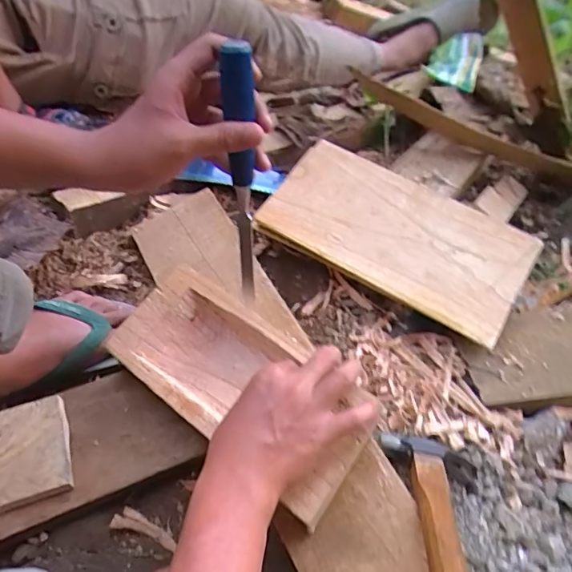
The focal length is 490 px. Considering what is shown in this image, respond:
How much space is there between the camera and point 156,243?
0.641 meters

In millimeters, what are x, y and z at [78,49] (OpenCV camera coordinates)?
(-290, -330, 686)

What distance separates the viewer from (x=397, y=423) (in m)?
0.542

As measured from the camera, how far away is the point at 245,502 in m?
0.327

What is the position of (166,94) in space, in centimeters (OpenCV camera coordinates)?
(-8.9, -14.2, 36.5)

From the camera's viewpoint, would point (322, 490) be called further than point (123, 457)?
No

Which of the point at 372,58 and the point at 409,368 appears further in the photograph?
the point at 372,58

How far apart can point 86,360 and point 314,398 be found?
0.310 metres

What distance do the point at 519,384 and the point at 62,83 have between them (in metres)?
0.724

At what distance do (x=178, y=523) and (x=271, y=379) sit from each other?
225 millimetres

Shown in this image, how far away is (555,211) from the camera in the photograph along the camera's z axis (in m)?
0.790

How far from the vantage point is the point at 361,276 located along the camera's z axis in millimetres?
608

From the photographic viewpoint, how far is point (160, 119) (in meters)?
0.364

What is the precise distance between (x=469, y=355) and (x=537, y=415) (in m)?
0.095

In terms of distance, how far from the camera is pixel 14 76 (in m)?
0.683

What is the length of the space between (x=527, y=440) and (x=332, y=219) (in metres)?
0.340

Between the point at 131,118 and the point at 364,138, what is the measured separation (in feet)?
1.793

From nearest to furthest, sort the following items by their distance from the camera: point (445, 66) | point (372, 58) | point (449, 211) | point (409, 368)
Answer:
point (409, 368) → point (449, 211) → point (445, 66) → point (372, 58)

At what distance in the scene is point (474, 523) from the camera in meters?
0.475

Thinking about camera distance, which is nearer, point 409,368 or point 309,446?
point 309,446

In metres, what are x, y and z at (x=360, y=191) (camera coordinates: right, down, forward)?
(0.101, -0.128, 0.666)

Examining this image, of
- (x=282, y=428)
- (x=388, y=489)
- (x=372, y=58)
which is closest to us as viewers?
(x=282, y=428)

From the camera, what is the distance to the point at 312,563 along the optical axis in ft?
1.405
